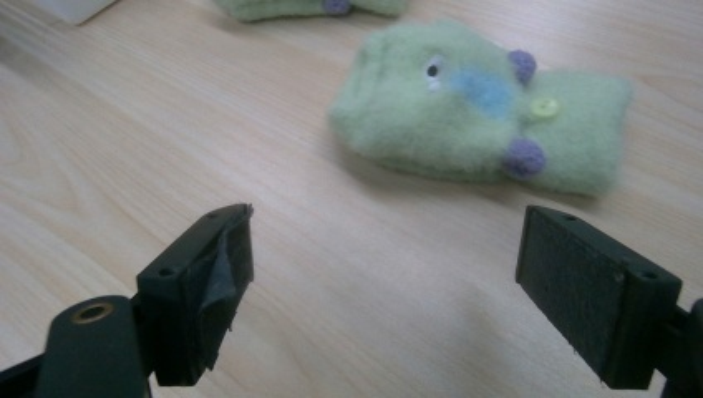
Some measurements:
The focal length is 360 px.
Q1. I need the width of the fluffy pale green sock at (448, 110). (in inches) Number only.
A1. 2.3

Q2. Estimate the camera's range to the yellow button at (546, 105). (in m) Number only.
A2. 0.149

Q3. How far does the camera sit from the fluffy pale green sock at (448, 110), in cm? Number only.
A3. 13.8

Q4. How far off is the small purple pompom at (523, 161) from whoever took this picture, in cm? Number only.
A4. 13.6

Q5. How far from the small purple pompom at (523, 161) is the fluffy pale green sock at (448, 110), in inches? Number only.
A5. 1.3

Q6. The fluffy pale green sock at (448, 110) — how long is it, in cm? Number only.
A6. 11.5

